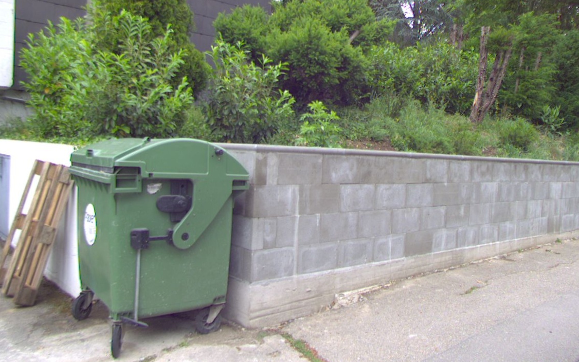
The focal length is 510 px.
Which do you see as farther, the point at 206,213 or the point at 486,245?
the point at 486,245

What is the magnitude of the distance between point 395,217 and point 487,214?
1827mm

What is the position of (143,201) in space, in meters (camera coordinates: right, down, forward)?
(-0.98, 0.13, 3.46)

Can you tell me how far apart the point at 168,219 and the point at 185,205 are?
159 mm

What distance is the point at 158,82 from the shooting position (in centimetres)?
533

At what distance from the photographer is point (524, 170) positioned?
6936 millimetres

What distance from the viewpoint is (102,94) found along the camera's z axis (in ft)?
15.8

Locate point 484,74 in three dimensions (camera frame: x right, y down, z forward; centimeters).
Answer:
(498, -260, 1285)

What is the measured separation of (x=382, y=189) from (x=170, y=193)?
90.8 inches

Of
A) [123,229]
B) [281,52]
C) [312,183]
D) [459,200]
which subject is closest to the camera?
[123,229]

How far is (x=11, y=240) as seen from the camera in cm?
492

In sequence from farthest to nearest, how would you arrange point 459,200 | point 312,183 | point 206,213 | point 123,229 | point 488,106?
point 488,106, point 459,200, point 312,183, point 206,213, point 123,229

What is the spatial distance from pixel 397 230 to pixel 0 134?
19.4 feet

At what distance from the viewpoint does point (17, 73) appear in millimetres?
8117

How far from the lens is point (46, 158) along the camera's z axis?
17.8 ft

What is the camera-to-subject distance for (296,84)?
775cm

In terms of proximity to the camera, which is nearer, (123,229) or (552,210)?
(123,229)

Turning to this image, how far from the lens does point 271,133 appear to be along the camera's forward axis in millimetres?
5900

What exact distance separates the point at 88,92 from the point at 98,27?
70cm

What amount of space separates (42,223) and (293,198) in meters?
2.34

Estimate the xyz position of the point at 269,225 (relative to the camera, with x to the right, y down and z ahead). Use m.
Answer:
(-0.16, 0.35, 4.15)

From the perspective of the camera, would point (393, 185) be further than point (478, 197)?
No

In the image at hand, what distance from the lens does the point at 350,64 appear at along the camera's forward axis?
738cm
